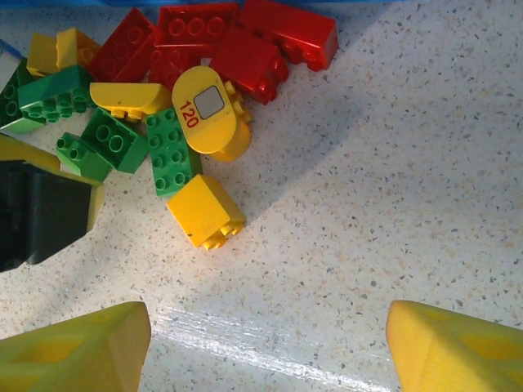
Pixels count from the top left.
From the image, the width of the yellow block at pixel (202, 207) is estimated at 4.0 cm.
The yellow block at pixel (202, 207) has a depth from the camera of 20.9 cm.
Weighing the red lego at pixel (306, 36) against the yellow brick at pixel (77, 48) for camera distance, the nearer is the red lego.
